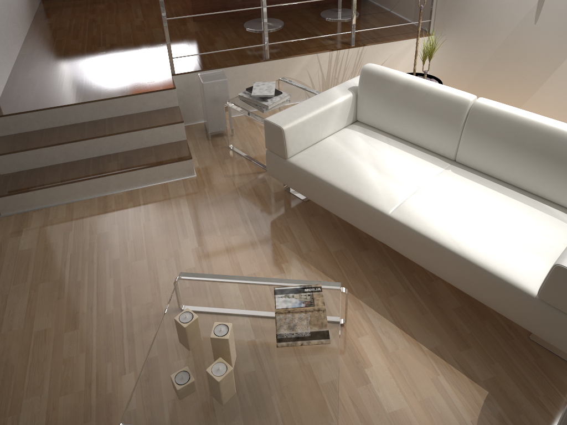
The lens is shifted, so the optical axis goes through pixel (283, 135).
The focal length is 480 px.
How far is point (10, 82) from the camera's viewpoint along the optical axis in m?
3.68

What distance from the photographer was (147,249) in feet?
8.88

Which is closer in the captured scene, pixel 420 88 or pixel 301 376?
pixel 301 376

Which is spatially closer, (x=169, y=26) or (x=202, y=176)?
(x=202, y=176)

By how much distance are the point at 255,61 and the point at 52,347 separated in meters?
2.43

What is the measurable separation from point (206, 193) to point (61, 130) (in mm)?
1109

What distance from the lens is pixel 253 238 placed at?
275 cm

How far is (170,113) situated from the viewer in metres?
3.46

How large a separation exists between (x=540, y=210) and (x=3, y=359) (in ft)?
8.27

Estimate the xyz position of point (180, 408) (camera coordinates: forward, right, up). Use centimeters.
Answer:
(166, -35, -94)

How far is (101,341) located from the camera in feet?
7.22

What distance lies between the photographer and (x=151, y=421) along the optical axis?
1.63 metres

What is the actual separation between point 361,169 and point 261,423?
135 centimetres

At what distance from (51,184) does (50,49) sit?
176 centimetres

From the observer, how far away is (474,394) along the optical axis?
193cm

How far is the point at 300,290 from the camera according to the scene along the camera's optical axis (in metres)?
2.04

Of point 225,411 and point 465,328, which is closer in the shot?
point 225,411

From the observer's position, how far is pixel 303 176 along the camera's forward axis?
8.80 ft

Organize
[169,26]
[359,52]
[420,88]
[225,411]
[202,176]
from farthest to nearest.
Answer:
[169,26], [359,52], [202,176], [420,88], [225,411]

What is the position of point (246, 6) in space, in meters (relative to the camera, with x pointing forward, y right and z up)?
(4.94, -0.38, 1.31)

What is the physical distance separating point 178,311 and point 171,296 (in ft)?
0.30

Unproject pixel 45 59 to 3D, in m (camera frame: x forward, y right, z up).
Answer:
(4.08, -2.00, 0.64)

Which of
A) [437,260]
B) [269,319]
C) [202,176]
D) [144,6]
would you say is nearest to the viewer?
[269,319]
